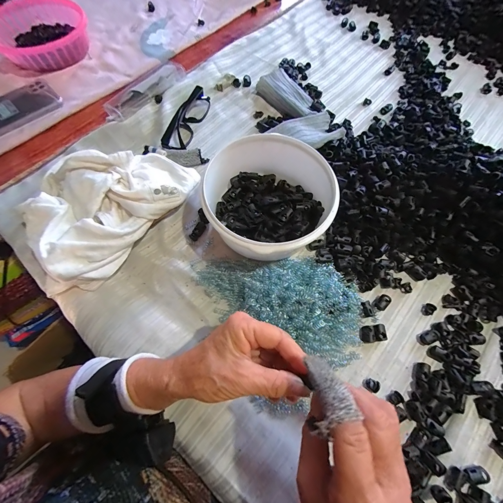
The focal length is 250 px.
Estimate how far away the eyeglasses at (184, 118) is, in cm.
41.8
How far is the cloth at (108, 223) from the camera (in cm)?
33.4
